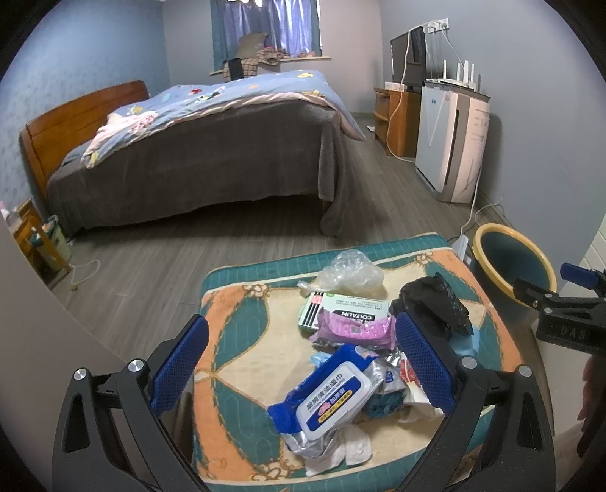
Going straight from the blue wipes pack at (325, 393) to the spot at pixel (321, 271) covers 0.20 meters.
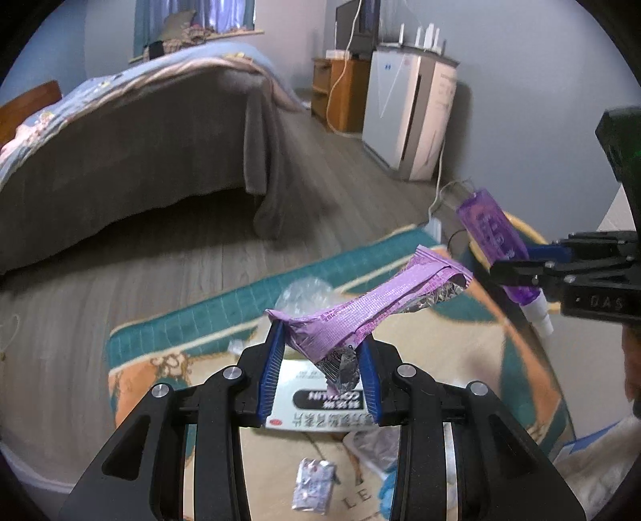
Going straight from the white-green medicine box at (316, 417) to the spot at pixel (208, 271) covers 0.52 meters.
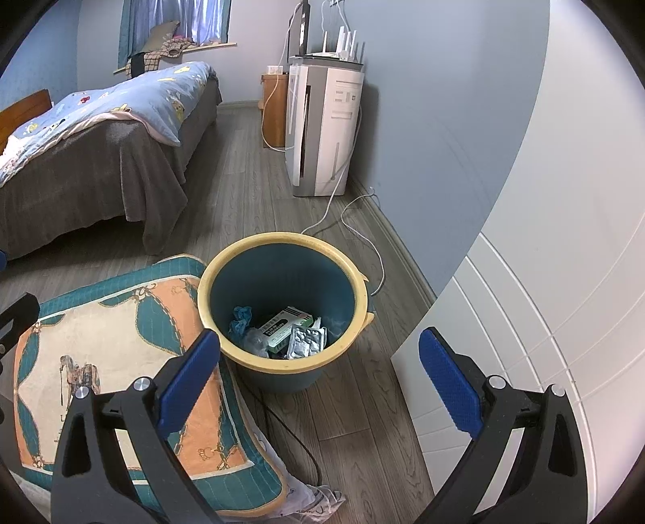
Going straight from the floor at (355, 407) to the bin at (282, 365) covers 0.30 meters.
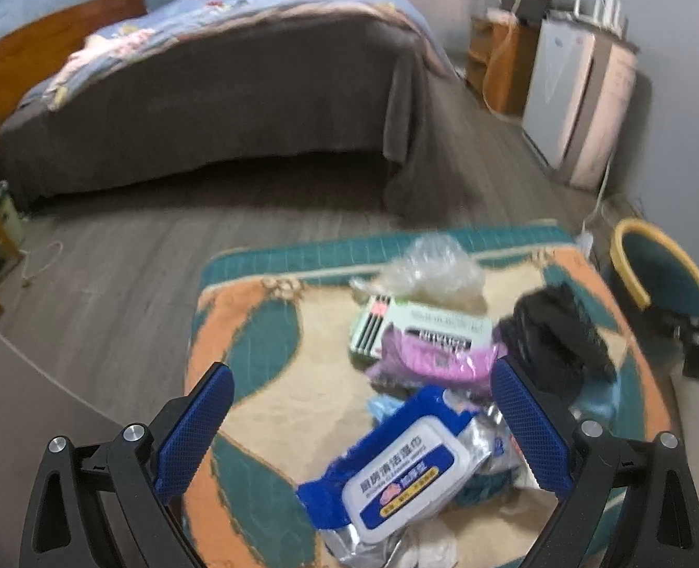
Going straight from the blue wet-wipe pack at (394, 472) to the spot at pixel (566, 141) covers 1.10 meters.
